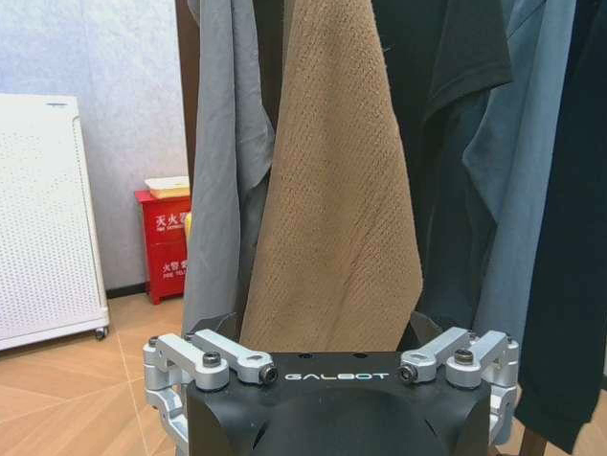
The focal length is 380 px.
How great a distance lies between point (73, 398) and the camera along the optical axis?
130.4 centimetres

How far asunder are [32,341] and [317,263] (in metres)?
1.709

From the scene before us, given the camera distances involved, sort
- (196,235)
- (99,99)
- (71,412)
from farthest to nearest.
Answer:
(99,99) > (71,412) > (196,235)

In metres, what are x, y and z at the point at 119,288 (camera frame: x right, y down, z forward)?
(-1.008, 0.333, 2.053)

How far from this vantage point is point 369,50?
294 millimetres

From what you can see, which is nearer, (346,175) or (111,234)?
(346,175)

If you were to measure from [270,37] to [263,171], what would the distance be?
14.4 cm

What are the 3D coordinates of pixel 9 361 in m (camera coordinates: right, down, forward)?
(-1.168, 0.530, 1.480)

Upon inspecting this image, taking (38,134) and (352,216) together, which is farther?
(38,134)

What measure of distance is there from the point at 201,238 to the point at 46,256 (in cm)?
151.9

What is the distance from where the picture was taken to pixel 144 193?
76.39 inches

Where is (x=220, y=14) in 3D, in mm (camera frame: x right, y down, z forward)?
(-62, -161, 285)

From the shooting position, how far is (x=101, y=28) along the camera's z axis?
175.0cm

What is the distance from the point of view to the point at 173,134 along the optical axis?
6.695ft

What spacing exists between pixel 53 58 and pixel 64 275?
3.181 ft

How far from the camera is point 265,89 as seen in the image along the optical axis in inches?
15.02

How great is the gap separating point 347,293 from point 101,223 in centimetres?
190.1

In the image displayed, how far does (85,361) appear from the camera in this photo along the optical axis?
151.0 cm

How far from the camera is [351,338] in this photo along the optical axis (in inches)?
13.50

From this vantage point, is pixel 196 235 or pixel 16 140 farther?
pixel 16 140

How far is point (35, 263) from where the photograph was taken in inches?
58.14

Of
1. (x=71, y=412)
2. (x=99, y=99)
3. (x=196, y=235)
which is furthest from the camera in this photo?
(x=99, y=99)

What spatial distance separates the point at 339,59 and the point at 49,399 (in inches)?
60.21
